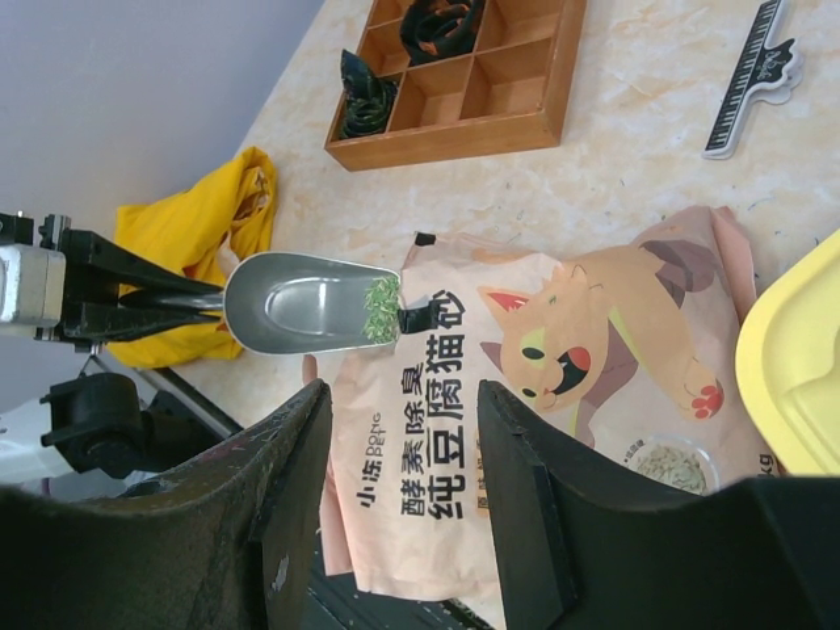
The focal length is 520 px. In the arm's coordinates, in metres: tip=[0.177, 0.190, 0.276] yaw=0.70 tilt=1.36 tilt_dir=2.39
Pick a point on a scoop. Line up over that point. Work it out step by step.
Scoop: at (284, 302)
Where the gripper would land: (600, 495)
Offset right in the image ≈ -0.206 m
Offset up in the image ≈ 0.151 m
Image right, in the arm's axes = (cos(yaw), sin(yaw)) = (cos(0.70), sin(0.70)) = (0.765, 0.644)
Image up, in the arm's axes = (-sin(yaw), cos(yaw)) = (-0.644, 0.765)
Move = offset right * image right + offset up * image up = -0.206 * (0.765, 0.644) + 0.151 * (-0.644, 0.765) = (-0.255, -0.017) m
Target = tip + move = (0.177, 0.190) + (-0.255, -0.017) = (-0.078, 0.173) m
Length of the move = sqrt((-0.255)^2 + (-0.017)^2) = 0.256 m
Lined up to begin with (within 0.02 m)? 0.256 >= 0.02, so no
